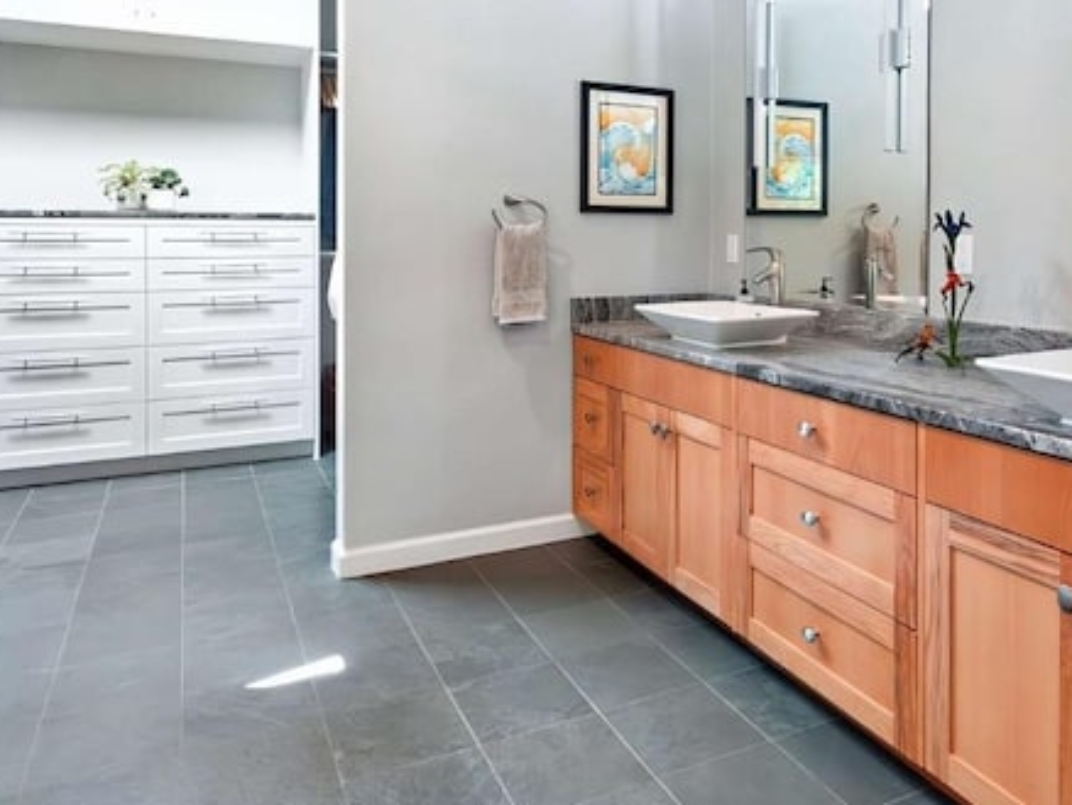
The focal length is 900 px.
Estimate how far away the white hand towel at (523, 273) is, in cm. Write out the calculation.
Edge pixels: (520, 223), (520, 324)
Physical size ≈ 35.0 cm
Size in pixels = 324 - 223 = 101 px
Depth = focal length × physical size / size in pixels = 900 × 35.0 / 101 = 311.9 cm
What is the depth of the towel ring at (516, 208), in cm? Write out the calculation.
Edge pixels: (491, 211), (548, 210)
Physical size ≈ 20.3 cm
Size in pixels = √((548 - 491)² + (211 - 210)²) = 57 px
Depth = focal length × physical size / size in pixels = 900 × 20.3 / 57 = 320.5 cm
